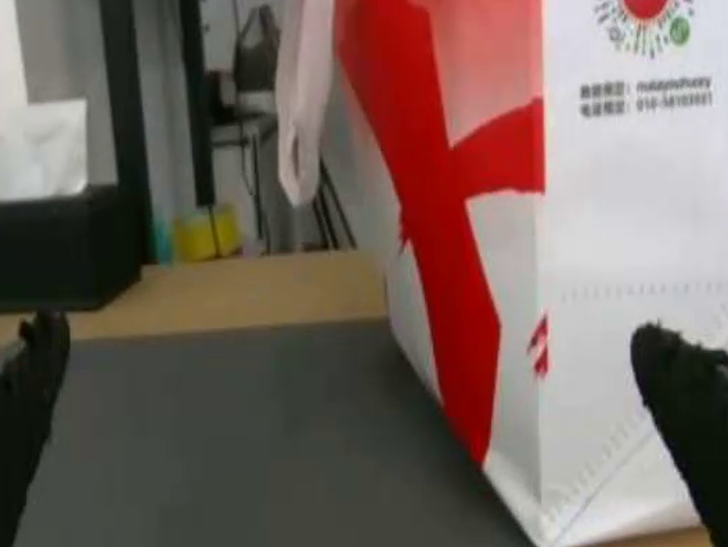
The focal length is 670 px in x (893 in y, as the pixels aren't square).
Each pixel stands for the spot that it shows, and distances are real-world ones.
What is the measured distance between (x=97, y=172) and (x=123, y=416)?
0.66 meters

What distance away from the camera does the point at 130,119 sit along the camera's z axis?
981mm

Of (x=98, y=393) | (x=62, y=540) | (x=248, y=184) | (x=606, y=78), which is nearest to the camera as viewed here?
(x=606, y=78)

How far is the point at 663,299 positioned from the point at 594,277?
3.3 cm

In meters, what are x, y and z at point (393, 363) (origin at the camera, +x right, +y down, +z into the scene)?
(0.023, 0.058, 0.567)

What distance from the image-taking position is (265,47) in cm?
274.7

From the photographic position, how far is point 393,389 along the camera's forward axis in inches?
20.59

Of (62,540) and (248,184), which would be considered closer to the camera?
(62,540)

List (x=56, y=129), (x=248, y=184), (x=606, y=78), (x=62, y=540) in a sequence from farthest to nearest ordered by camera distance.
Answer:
(x=248, y=184) > (x=56, y=129) > (x=62, y=540) > (x=606, y=78)

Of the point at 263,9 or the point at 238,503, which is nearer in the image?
the point at 238,503

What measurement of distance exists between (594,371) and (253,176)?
5.947 ft

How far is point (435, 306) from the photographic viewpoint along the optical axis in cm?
36.7

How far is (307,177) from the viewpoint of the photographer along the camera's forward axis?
40.4 cm

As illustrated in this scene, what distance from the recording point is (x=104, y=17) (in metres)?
0.96

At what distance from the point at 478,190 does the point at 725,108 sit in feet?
0.36

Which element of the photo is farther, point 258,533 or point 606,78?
point 258,533

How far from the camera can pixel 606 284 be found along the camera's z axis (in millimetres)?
321

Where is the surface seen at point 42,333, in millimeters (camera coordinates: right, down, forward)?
(-54, 7, 107)

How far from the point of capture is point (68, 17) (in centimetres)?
99.6

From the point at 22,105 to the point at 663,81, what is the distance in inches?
28.60

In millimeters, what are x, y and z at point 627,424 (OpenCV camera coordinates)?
(123, 54, 329)

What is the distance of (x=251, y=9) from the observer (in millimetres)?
2891

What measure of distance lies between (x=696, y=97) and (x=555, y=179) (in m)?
0.07
